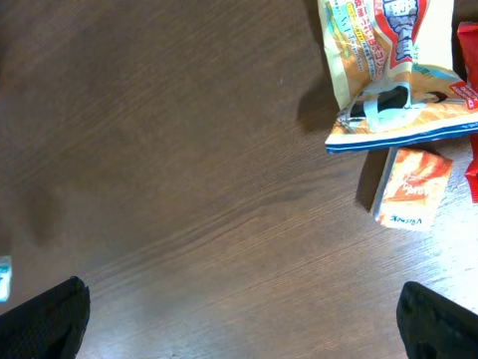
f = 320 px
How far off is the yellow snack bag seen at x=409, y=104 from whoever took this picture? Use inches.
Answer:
9.9 in
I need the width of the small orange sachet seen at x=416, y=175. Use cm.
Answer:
5.6 cm
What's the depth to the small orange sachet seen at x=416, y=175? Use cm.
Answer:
30.1 cm
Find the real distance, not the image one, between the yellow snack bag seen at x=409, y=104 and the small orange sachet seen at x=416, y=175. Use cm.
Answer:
8.0 cm
